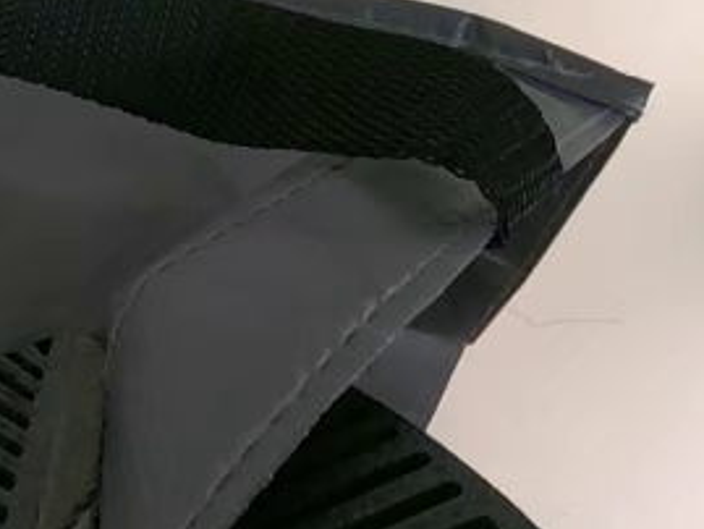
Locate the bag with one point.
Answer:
[263, 310]

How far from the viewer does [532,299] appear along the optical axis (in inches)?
16.23

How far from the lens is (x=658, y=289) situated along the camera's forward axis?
43.6 centimetres

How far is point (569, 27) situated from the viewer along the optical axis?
44.8 centimetres

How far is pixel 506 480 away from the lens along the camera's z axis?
15.46 inches

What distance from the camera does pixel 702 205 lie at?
45.3 cm

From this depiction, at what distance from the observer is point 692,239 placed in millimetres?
447

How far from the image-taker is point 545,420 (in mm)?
403

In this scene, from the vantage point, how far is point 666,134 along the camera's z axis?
0.454 m
